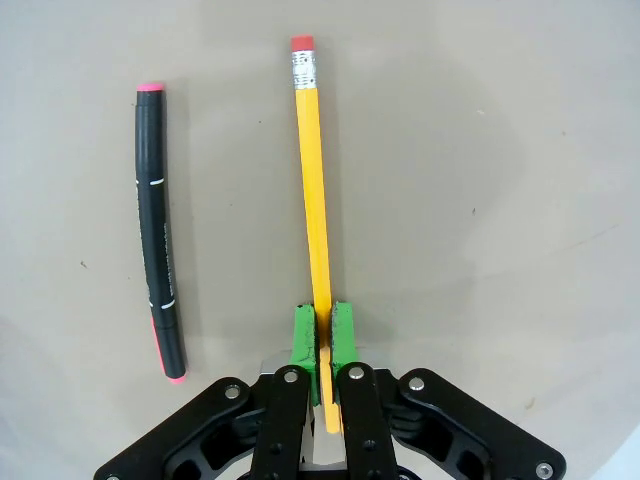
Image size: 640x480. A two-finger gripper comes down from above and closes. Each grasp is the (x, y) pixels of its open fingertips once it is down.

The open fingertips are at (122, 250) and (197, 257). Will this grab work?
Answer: Yes

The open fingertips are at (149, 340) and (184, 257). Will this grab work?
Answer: No

